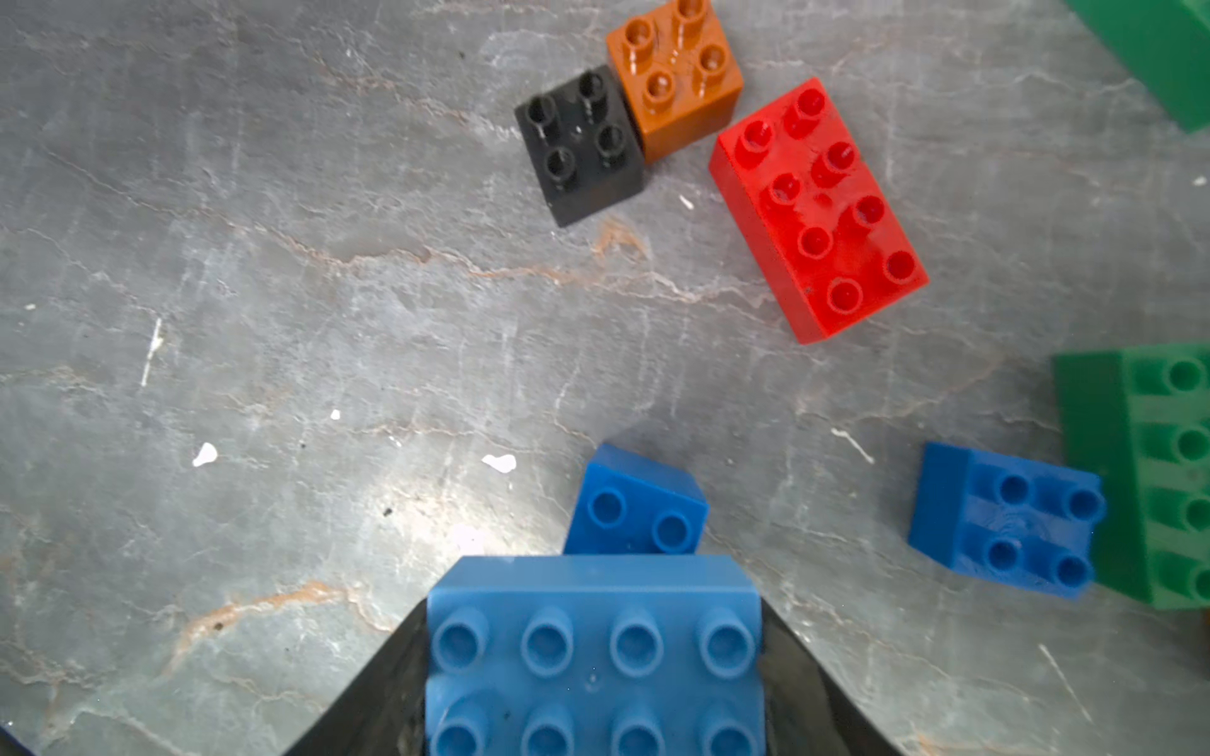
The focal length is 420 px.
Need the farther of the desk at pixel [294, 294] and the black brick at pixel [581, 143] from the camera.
the desk
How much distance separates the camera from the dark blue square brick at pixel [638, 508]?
10.5 centimetres
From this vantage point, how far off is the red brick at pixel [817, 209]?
12.0 centimetres
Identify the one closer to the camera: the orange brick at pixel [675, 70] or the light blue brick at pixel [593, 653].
the light blue brick
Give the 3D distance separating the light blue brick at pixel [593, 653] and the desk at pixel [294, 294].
15.8 centimetres
